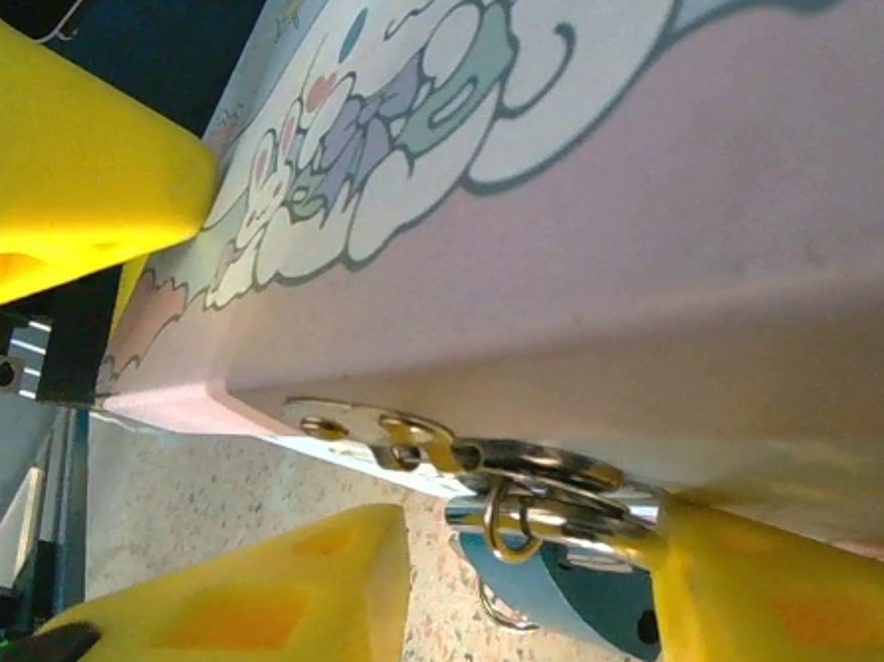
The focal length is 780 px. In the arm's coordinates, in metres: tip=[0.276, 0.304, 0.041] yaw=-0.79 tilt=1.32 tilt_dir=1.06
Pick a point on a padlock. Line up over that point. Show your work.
Padlock: at (552, 524)
Going straight down, the gripper lands at: (562, 553)
Offset right in the picture ~ 0.011 m
Offset up in the picture ~ -0.003 m
Picture right, in the arm's axes = (cos(yaw), sin(yaw)) = (cos(-0.79), sin(-0.79)) = (0.704, -0.710)
Picture up, in the arm's axes = (-sin(yaw), cos(yaw)) = (0.710, 0.704)
Move = offset right * picture right + offset up * picture up = 0.011 * (0.704, -0.710) + (-0.003) * (0.710, 0.704) = (0.006, -0.010) m
Target = tip + move = (0.276, 0.304) + (0.006, -0.010) = (0.282, 0.294) m
Length of the move = sqrt(0.006**2 + (-0.010)**2) = 0.012 m
Already lined up (within 0.02 m)? 0.012 < 0.02, so yes
